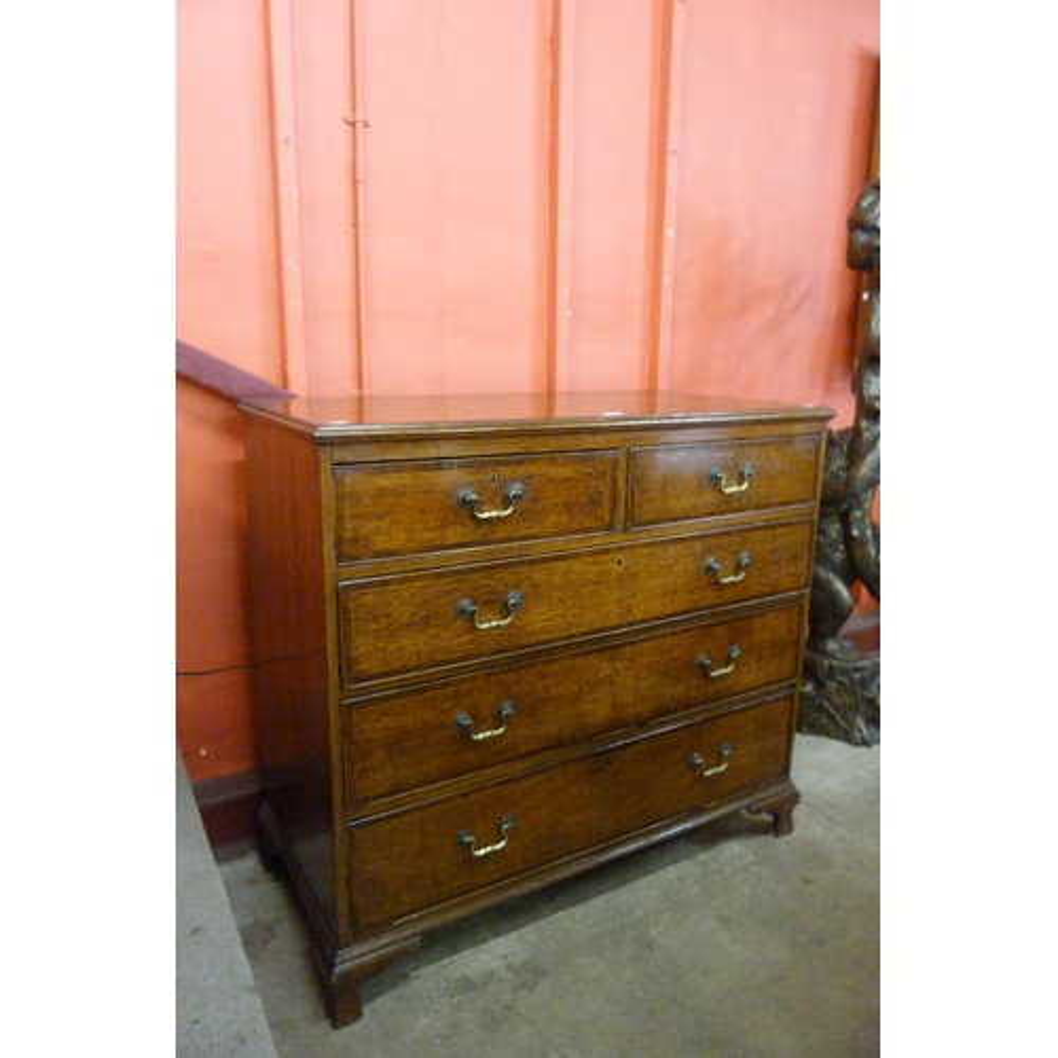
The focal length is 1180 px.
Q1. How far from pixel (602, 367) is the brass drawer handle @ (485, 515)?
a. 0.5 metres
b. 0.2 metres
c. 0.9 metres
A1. c

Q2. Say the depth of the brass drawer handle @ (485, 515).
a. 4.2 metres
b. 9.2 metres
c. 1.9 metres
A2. c

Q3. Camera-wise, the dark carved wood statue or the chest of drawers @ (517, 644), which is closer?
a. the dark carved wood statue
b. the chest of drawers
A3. b

